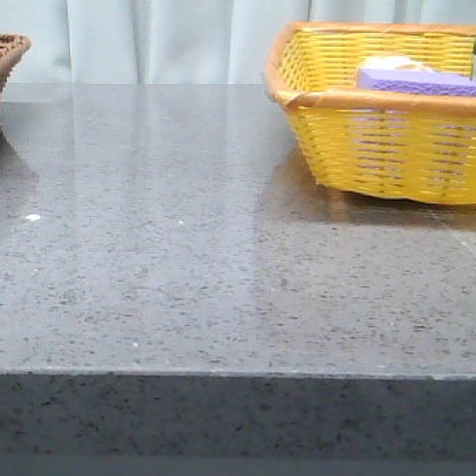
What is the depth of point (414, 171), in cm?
36.8
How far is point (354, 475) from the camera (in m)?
0.292
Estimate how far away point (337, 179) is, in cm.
38.6
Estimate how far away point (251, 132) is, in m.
0.848
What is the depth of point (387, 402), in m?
0.253
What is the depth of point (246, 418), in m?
0.256
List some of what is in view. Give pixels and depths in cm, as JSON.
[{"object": "yellow woven basket", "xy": [418, 147], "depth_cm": 35.9}]
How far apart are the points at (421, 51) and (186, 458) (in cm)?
55.1
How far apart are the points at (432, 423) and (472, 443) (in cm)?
1.9
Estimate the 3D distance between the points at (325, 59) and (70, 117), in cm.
32.8
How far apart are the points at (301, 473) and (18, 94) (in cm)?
67.4
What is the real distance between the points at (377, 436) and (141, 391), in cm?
9.2
